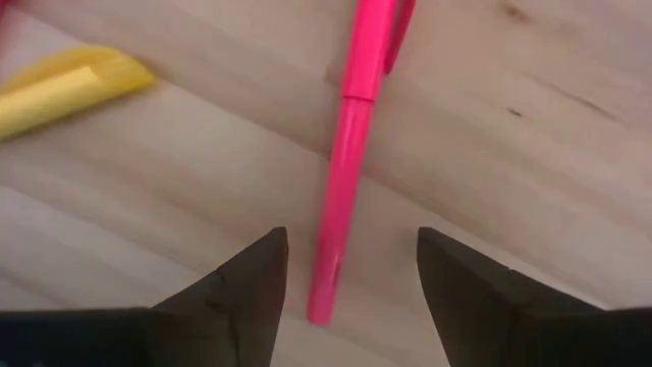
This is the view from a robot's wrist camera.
what's the in-plane offset to the pink marker @ (x=348, y=153) from the tool tip's line
a) left 0.002 m and up 0.029 m b) left 0.002 m and down 0.029 m
a) left 0.002 m and up 0.029 m
